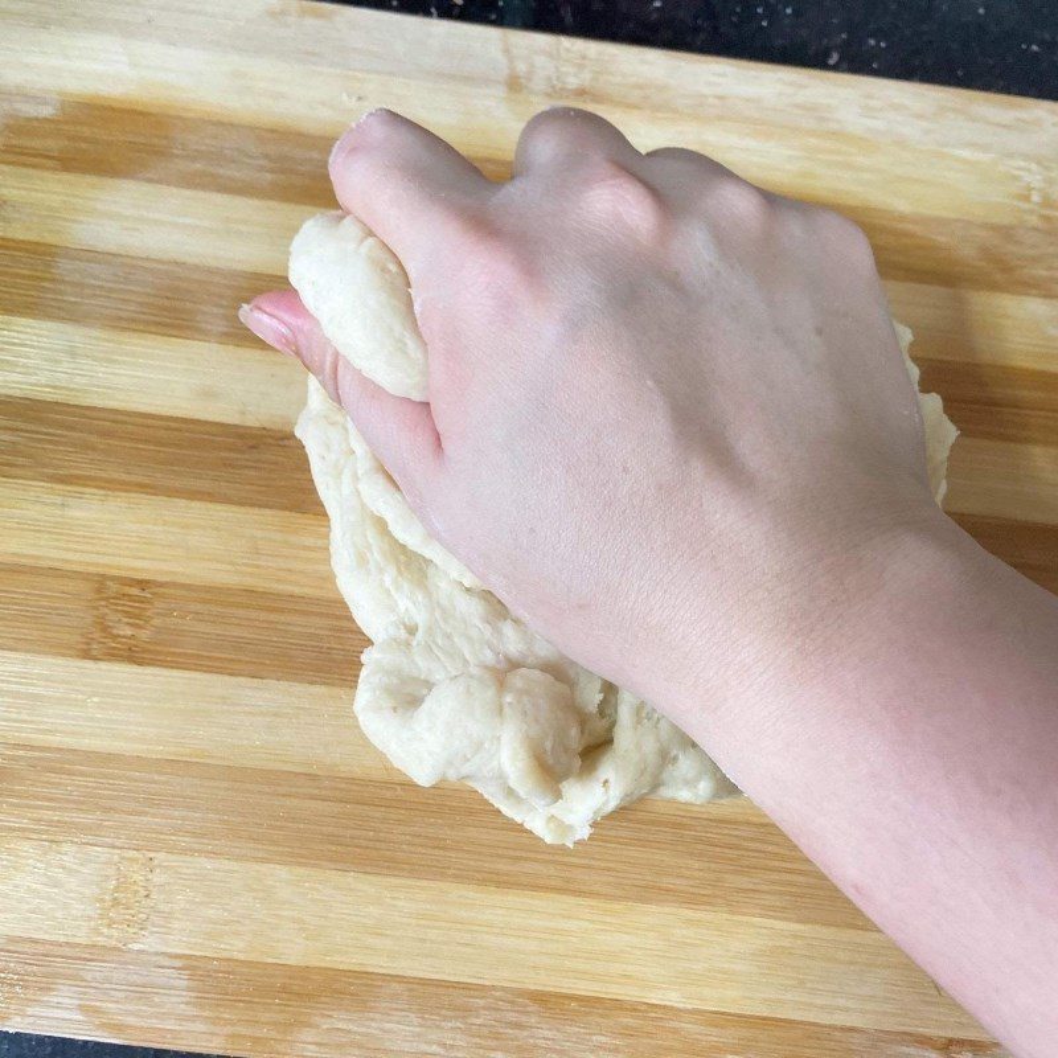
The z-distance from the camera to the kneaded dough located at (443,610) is 12.1 inches.
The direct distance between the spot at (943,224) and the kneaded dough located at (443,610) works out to 5.8 inches.
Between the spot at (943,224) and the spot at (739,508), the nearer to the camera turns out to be the spot at (739,508).
